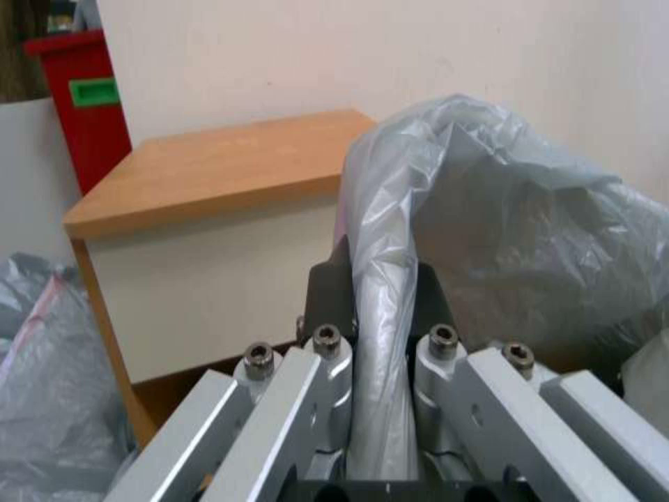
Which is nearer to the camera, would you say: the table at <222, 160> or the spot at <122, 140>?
The table at <222, 160>
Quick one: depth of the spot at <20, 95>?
83.6 centimetres
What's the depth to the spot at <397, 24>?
67.6 centimetres
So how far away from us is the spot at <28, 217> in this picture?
80.7 centimetres
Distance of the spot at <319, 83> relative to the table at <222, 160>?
30.0 centimetres
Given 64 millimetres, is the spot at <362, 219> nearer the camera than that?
No
